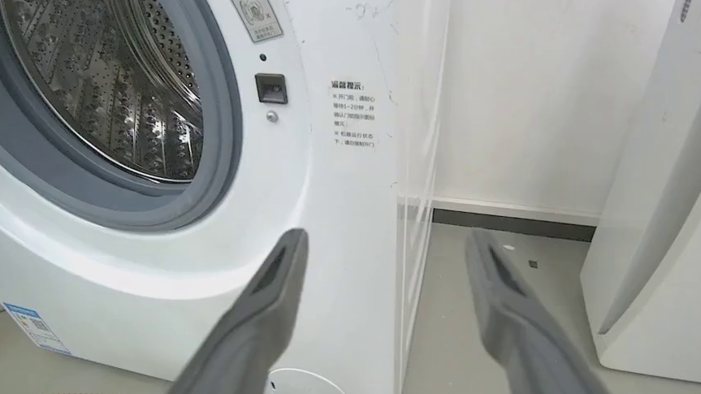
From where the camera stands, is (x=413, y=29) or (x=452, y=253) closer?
(x=413, y=29)

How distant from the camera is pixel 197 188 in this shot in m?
0.386

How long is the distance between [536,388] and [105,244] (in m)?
0.530

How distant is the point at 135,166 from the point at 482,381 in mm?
588

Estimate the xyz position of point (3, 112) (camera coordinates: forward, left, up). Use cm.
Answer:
(46.2, 38.2, 9.3)

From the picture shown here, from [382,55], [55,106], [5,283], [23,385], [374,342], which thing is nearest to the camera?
[382,55]

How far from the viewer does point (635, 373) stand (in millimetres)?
584

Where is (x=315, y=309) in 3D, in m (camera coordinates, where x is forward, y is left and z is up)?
(0.409, 0.035, -0.115)

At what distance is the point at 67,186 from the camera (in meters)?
0.468

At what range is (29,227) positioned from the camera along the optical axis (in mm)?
509

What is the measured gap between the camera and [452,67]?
0.749m

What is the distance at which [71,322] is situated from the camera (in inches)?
22.96

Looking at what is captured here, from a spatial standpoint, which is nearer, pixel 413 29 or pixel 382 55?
pixel 382 55

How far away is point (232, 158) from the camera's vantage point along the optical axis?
362mm

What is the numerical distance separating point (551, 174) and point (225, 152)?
0.680m

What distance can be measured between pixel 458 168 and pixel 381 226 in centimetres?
57.7

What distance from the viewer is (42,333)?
64.3 centimetres

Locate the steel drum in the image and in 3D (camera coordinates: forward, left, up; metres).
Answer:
[97,67], at (0.570, 0.342, 0.176)
